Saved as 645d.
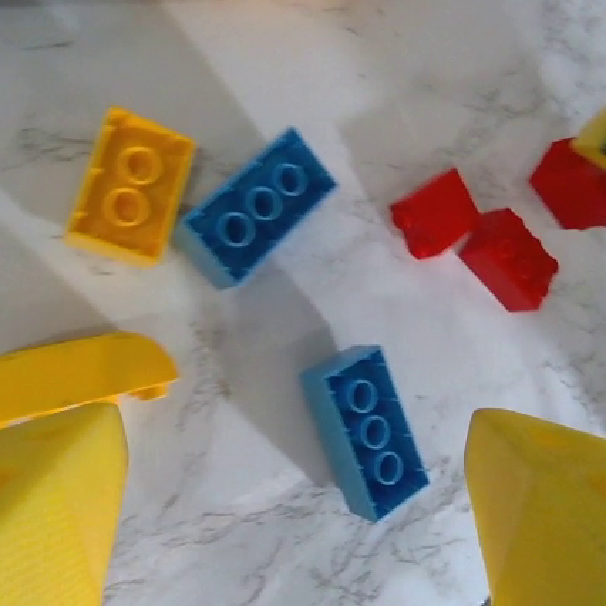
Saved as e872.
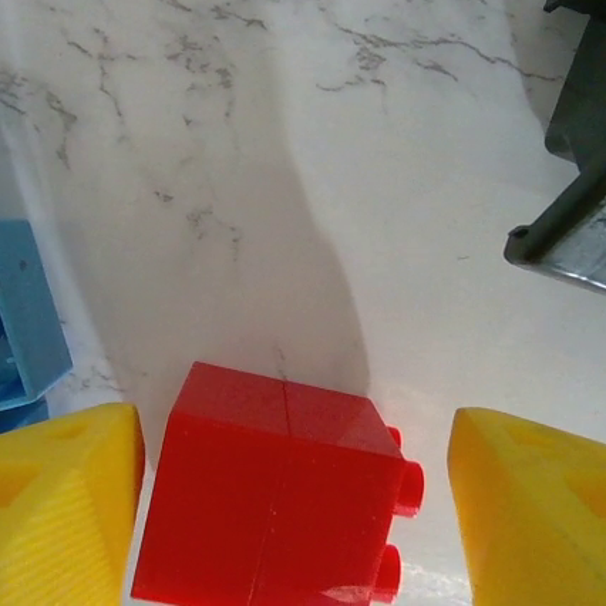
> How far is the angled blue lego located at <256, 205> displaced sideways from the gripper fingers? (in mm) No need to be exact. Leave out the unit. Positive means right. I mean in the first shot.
-17
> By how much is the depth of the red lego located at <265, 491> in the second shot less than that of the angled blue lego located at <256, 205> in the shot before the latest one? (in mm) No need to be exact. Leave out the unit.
130
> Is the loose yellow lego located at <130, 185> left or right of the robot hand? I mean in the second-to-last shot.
left
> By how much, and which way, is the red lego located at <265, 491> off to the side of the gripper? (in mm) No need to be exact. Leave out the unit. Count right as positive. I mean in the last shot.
-5
